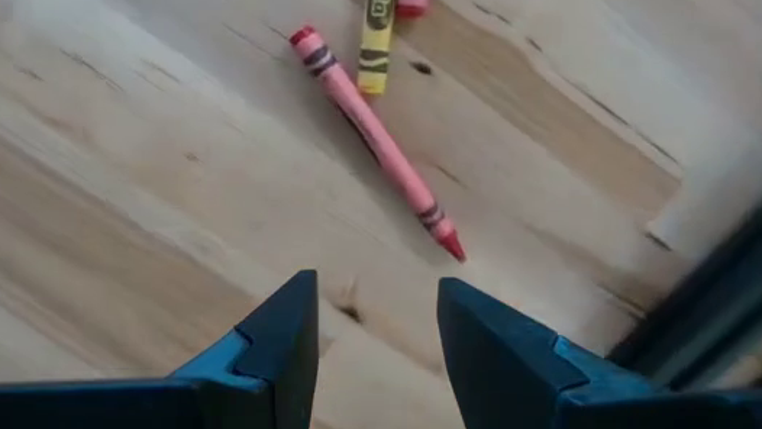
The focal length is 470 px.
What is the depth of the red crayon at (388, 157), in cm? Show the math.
True size: about 9.3 cm
Edges: (299, 31), (462, 261)
Apparent size = sqrt((462 - 299)^2 + (261 - 31)^2) = 282 px
Depth = focal length * true size / apparent size = 470 * 9.3 / 282 = 15.5 cm
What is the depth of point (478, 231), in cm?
16.6
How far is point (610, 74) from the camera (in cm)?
14.9
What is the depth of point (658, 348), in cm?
16.8
